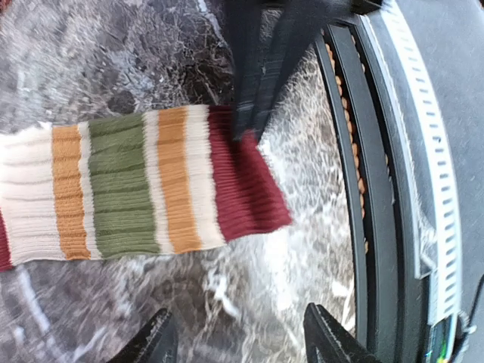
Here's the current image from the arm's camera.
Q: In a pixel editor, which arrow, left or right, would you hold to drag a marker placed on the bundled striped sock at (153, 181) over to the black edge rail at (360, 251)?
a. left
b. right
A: b
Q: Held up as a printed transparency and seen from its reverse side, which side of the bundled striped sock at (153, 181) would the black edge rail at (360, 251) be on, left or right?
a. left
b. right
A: a
